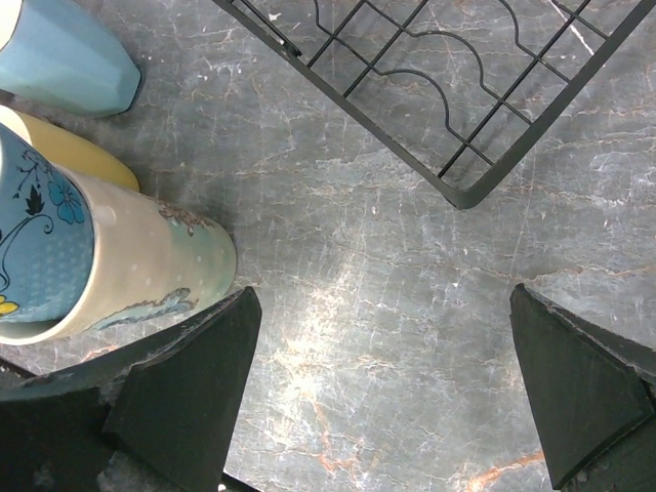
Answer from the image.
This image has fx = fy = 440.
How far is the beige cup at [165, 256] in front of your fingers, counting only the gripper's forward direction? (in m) Around 0.079 m to go.
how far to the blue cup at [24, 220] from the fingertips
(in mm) It measures 143 mm.
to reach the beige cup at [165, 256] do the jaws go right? no
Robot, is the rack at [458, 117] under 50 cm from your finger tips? yes
